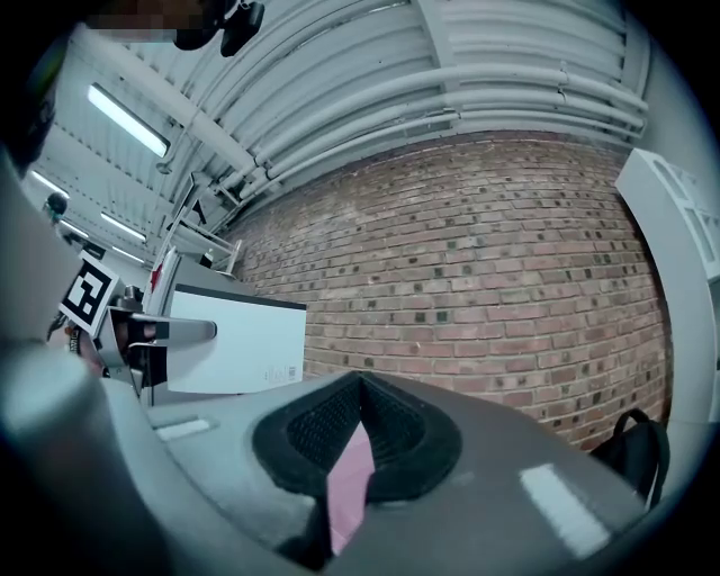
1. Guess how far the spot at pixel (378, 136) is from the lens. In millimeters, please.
The spot at pixel (378, 136) sits about 930 millimeters away.
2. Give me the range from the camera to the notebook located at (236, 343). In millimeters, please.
199 millimeters, roughly.
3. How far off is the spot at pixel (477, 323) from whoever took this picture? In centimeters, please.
Around 52.1 centimeters.
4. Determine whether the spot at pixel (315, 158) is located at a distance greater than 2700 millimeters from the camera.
No
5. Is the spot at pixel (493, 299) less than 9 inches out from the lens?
No
